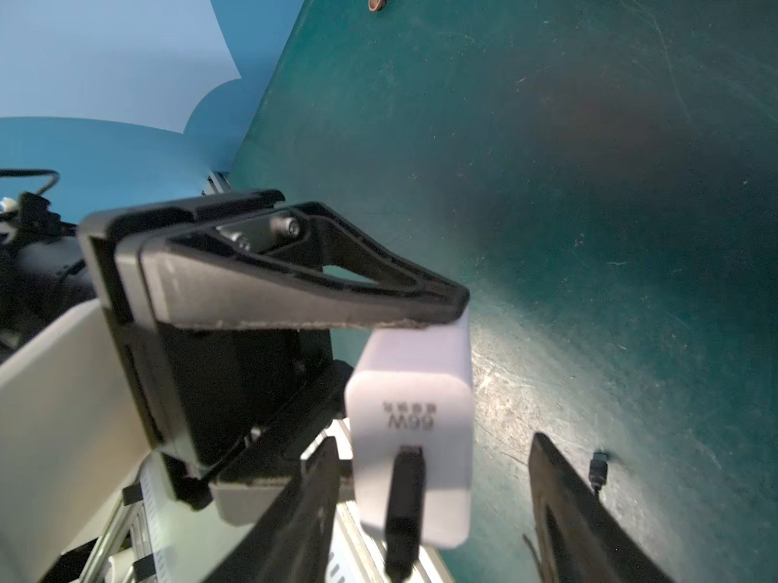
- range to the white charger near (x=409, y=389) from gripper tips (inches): 1.4
